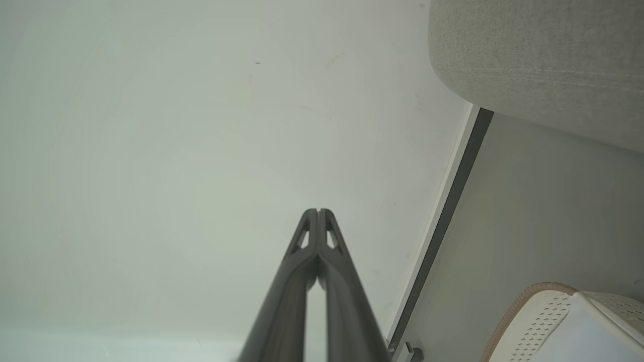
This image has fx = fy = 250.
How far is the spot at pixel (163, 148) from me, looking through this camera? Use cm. 61.0 cm.
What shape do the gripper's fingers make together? A narrow, pointed wedge
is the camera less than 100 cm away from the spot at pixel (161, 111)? Yes.
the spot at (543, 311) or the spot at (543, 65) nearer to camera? The spot at (543, 65).
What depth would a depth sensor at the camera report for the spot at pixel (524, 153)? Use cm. 53.4 cm.
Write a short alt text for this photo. A closed gripper over a bare, pale surface.
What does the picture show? A closed dark gripper points over a plain, pale surface, with a grey fabric-covered object at the upper right and a white perforated object with a tan rim at the lower right.
